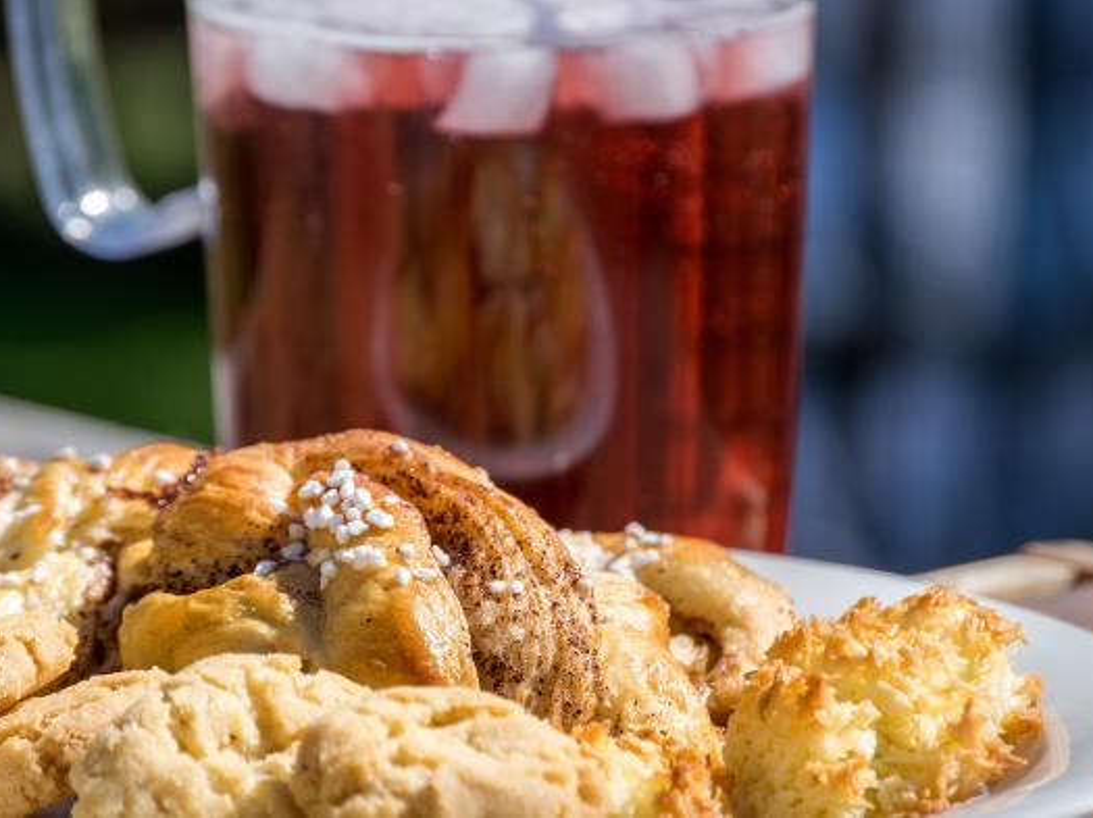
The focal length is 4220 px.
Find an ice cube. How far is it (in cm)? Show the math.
Position in the image: (307, 73)
Edge pixels: (248, 59), (371, 92)
Size in pixels = sqrt((371 - 248)**2 + (92 - 59)**2) = 127 px
Physical size ~ 2.1 cm
Depth = focal length * physical size / size in pixels = 4220 * 2.1 / 127 = 69.8 cm
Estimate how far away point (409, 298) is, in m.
0.700
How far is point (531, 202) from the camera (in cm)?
69.3
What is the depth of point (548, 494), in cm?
70.2
